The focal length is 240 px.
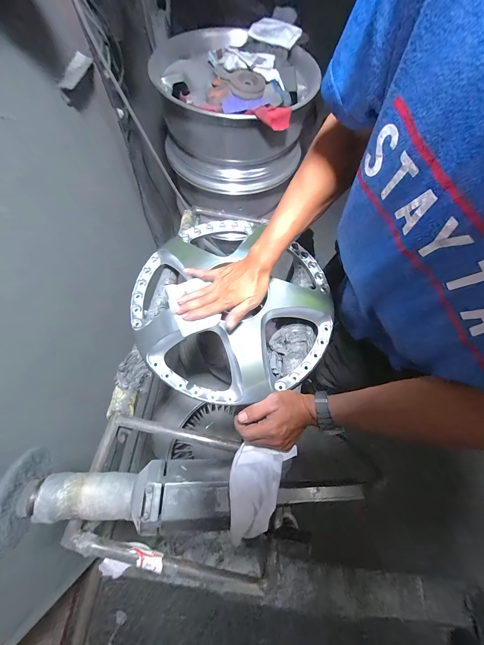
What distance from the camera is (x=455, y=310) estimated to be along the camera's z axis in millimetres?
226

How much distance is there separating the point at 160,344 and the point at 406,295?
0.380 meters

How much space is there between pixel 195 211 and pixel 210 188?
216 millimetres

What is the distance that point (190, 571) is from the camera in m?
0.364

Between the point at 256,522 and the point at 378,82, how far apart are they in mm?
523

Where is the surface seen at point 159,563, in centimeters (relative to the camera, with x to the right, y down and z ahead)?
(-12.2, 35.4, 36.2)

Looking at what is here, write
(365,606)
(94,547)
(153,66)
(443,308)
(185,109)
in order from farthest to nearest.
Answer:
1. (365,606)
2. (153,66)
3. (185,109)
4. (94,547)
5. (443,308)

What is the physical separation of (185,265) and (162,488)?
0.374m

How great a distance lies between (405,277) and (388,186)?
96 millimetres

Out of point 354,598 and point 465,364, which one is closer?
point 465,364

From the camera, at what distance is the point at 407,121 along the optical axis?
0.619ft

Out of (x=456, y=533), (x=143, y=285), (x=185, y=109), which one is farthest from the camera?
(x=456, y=533)

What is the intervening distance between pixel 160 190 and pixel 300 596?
64.60 inches

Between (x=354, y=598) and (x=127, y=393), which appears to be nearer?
(x=127, y=393)

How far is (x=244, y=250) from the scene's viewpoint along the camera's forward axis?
511 millimetres

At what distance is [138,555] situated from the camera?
1.196 ft

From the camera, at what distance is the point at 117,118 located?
0.617 m

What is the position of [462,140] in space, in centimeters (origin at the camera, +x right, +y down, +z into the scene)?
(14.7, -12.3, 16.0)

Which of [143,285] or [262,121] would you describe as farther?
[262,121]

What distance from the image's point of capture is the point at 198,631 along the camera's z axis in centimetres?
85.7

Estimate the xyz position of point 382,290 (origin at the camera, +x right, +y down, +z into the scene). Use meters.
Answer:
(0.180, -0.042, 0.311)

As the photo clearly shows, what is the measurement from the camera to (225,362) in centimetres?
84.9

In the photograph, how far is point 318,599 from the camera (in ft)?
3.055
